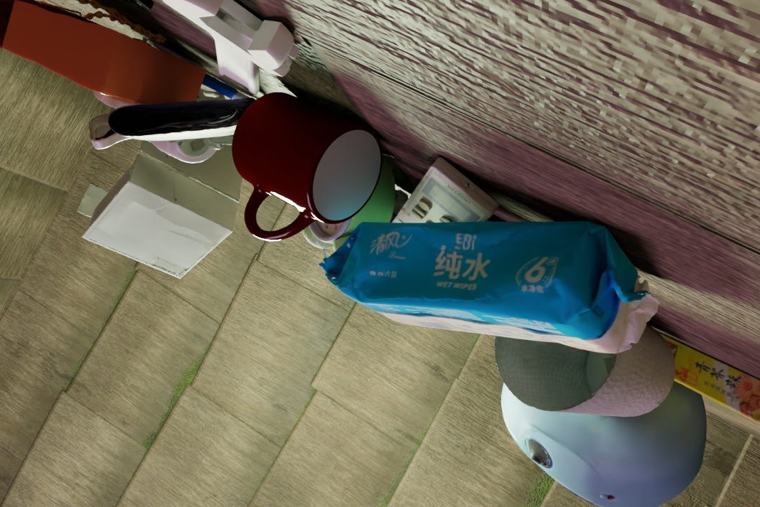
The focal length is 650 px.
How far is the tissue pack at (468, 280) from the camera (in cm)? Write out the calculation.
Opposite edges: (324, 259), (657, 306)
Actual size ~ 22.8 cm
Size in pixels = sqrt((657 - 324)**2 + (306 - 259)**2) = 336 px
Distance = focal length * actual size / size in pixels = 650 * 22.8 / 336 = 44.1 cm
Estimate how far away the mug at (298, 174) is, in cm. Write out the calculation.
Opposite edges: (233, 161), (382, 161)
Actual size ~ 10.7 cm
Size in pixels = 382 - 233 = 149 px
Distance = focal length * actual size / size in pixels = 650 * 10.7 / 149 = 46.7 cm
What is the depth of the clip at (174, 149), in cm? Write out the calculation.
Opposite edges: (99, 102), (227, 97)
Actual size ~ 13.0 cm
Size in pixels = sqrt((227 - 99)**2 + (102 - 97)**2) = 128 px
Distance = focal length * actual size / size in pixels = 650 * 13.0 / 128 = 66.0 cm
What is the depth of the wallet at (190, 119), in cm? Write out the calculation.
Opposite edges: (108, 123), (241, 116)
Actual size ~ 11.3 cm
Size in pixels = sqrt((241 - 108)**2 + (123 - 116)**2) = 133 px
Distance = focal length * actual size / size in pixels = 650 * 11.3 / 133 = 55.2 cm
